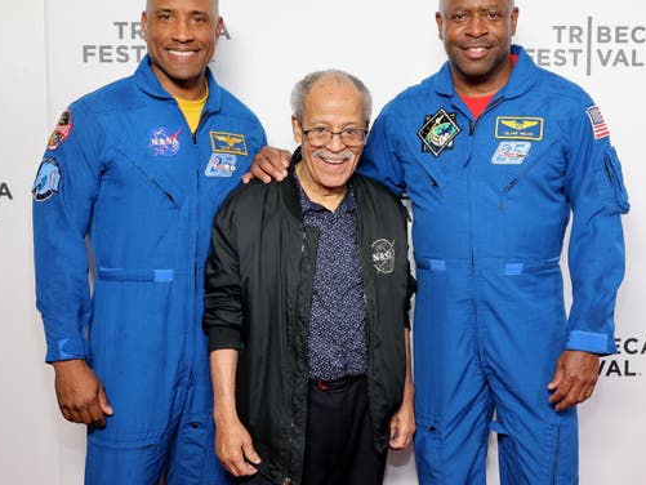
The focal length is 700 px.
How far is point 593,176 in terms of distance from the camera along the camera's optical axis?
1.83 m

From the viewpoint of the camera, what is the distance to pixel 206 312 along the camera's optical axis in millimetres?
1676

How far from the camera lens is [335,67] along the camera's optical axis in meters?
2.49

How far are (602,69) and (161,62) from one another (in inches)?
60.7

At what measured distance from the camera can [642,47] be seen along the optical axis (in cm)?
245

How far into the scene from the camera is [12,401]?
2.60 metres

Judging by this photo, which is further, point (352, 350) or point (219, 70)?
point (219, 70)

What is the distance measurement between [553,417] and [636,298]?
0.94m

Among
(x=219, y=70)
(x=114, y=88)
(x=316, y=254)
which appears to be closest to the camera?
(x=316, y=254)

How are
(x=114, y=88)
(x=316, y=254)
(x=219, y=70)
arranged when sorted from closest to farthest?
(x=316, y=254)
(x=114, y=88)
(x=219, y=70)

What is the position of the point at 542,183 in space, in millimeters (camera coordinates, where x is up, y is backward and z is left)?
(156, -1839, -583)

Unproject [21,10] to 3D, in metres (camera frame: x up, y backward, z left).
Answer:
(0.81, -2.48, 1.05)

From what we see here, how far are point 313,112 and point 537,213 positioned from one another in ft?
2.17

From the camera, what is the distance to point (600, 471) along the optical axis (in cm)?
262

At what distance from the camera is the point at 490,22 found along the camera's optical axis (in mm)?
1871

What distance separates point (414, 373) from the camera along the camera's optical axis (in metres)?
2.00

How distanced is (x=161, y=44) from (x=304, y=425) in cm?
107

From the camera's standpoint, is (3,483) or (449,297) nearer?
(449,297)

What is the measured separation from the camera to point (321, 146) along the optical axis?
165cm

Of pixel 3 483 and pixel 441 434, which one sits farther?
pixel 3 483

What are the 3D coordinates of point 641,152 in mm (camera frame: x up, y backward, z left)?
(325, -2491, -1155)

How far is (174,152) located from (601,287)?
3.85 ft

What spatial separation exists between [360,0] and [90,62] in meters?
0.97
